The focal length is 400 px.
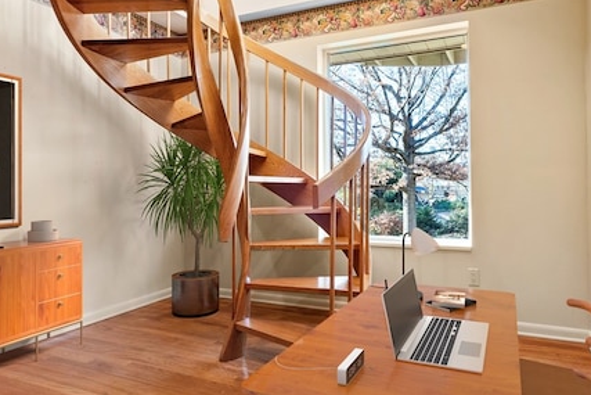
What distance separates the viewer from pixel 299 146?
150 inches

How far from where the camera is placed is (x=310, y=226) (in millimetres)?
3787

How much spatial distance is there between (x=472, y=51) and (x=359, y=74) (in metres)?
1.01

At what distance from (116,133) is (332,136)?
6.53ft

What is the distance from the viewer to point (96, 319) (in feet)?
11.6

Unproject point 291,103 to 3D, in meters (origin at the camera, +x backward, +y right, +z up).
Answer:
(-3.85, -0.03, 0.91)

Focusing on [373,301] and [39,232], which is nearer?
[373,301]

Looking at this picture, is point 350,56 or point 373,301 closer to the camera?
point 373,301

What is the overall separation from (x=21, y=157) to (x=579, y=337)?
4.24 metres

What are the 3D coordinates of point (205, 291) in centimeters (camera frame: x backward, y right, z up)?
(-368, -79, -84)

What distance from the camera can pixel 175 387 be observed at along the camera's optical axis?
2.41 meters

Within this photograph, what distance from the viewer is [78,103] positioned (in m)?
3.41

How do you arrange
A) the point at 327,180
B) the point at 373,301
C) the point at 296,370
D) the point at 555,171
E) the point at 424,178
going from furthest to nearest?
the point at 424,178
the point at 555,171
the point at 327,180
the point at 373,301
the point at 296,370

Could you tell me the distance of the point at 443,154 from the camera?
11.0 feet

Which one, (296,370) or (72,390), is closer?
(296,370)

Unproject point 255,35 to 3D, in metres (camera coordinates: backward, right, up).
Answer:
(-3.97, -0.39, 1.62)

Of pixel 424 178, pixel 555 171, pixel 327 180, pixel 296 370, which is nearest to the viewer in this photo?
pixel 296 370

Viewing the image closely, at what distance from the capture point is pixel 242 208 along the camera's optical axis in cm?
264

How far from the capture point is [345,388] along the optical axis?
0.97 m

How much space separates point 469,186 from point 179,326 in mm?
2655

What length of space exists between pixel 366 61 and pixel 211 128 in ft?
6.13

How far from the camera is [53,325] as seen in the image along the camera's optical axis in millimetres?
2854

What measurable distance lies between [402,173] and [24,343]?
10.6 ft
